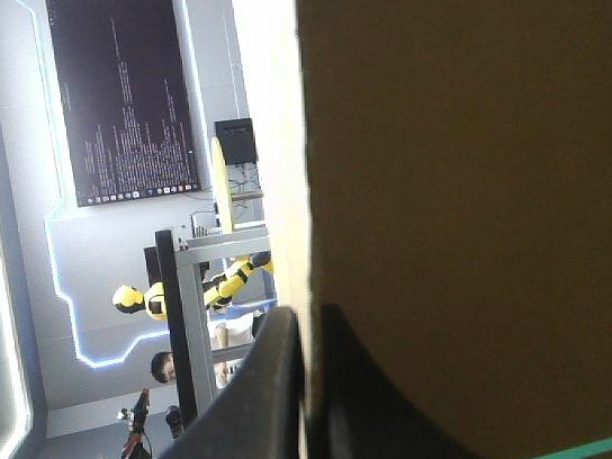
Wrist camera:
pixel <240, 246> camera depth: 1775 millimeters
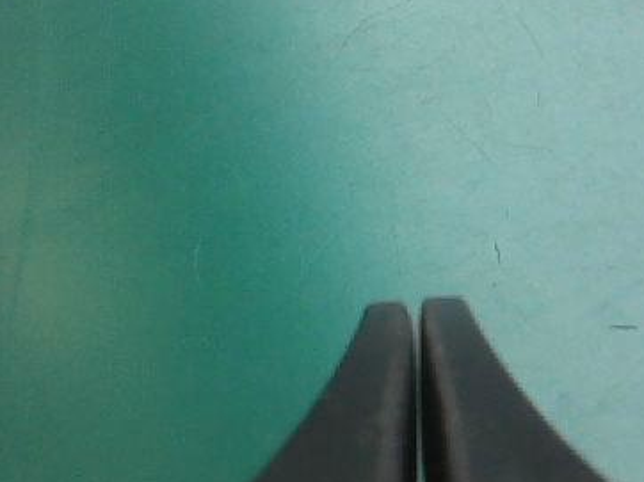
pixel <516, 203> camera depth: 328 millimeters
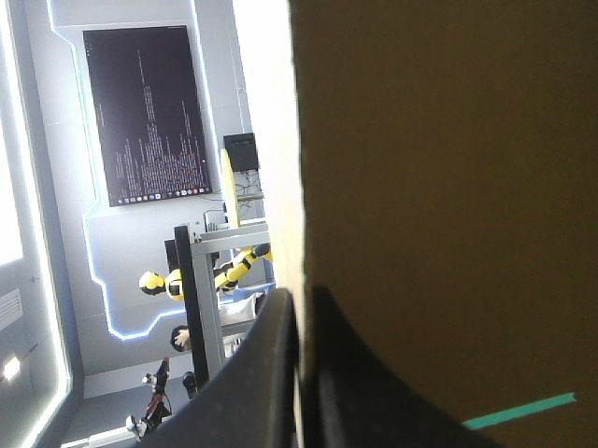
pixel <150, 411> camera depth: 1957 millimeters
